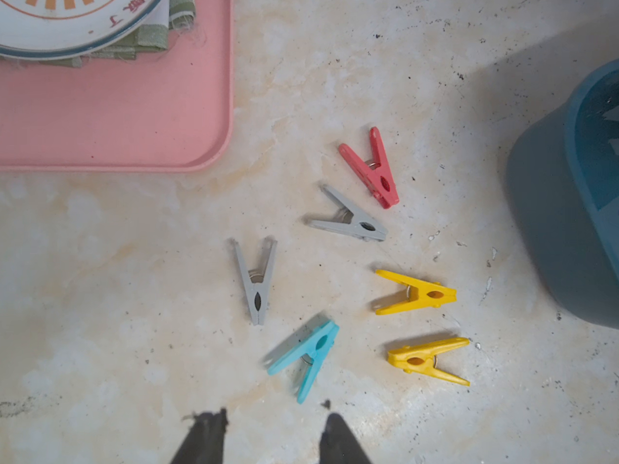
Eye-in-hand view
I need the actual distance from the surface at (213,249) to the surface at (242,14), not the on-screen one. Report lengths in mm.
171 mm.

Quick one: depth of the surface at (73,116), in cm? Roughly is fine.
22 cm.

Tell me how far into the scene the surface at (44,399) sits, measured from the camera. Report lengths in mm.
197 mm.

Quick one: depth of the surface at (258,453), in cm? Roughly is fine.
22 cm.

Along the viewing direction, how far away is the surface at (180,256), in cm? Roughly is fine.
22 cm.

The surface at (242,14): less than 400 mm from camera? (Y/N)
Y.

